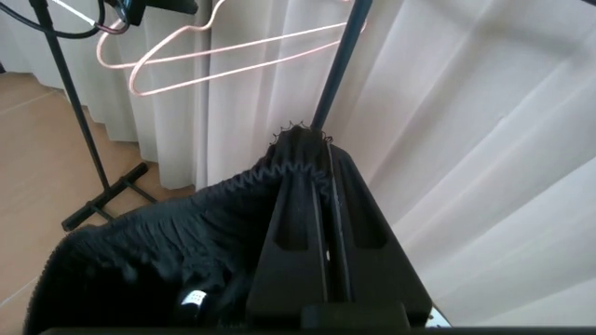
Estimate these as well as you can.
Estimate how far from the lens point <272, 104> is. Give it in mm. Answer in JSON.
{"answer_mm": 761}
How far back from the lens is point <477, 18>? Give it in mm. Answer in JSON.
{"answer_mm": 490}
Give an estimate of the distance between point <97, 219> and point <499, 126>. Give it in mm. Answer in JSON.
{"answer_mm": 1401}
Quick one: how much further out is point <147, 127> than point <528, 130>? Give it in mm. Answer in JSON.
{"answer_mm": 763}
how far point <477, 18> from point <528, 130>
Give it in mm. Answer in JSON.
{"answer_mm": 211}
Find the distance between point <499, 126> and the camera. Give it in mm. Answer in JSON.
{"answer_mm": 514}
